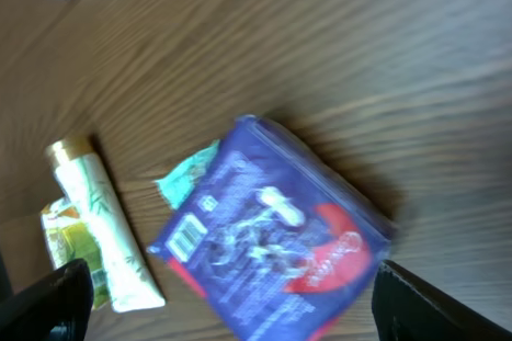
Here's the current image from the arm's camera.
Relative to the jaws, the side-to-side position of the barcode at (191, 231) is 3 cm left.
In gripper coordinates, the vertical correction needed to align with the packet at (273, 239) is 8 cm down.
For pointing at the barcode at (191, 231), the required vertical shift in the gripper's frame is down.
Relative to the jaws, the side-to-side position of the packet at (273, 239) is 3 cm right.
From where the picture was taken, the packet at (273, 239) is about 23 cm away.
